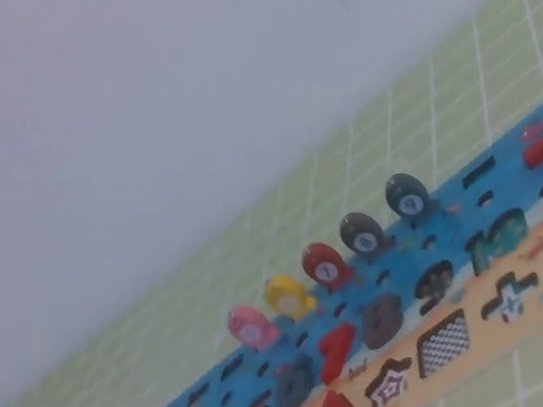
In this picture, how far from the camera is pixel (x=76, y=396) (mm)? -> Around 947 mm.
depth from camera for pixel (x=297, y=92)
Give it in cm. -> Roughly 82.0 cm.
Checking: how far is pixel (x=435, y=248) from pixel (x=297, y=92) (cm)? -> They're about 32.5 cm apart.
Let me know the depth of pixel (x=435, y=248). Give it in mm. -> Roughly 533 mm.
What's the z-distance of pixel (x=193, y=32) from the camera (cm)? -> Pixel (x=193, y=32) sits about 79.3 cm away.
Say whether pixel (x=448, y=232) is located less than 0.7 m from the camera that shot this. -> Yes
